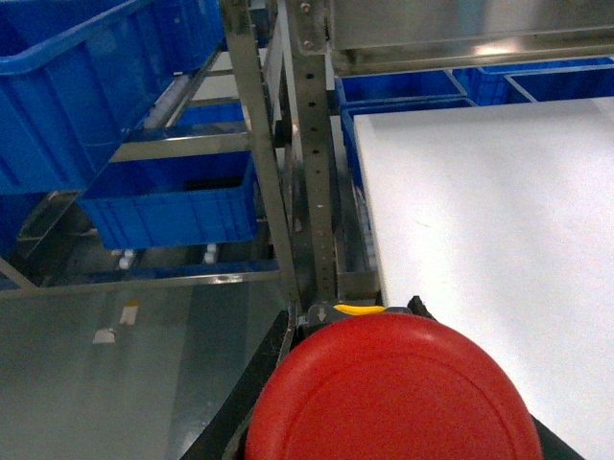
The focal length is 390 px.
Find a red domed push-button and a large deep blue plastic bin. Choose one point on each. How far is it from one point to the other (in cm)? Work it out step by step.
Red domed push-button: at (387, 385), depth ≈ 6.1 cm
Large deep blue plastic bin: at (78, 85), depth ≈ 49.8 cm
Gap in the image plane ≈ 38.8 cm
Depth gap = 49.8 − 6.1 = 43.7 cm
Distance = √(gap in the image plane² + depth gap²) = √(38.8² + 43.7²) = 58.4 cm
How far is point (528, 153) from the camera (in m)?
0.47
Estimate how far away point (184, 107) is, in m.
0.82
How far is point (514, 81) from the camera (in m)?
1.07
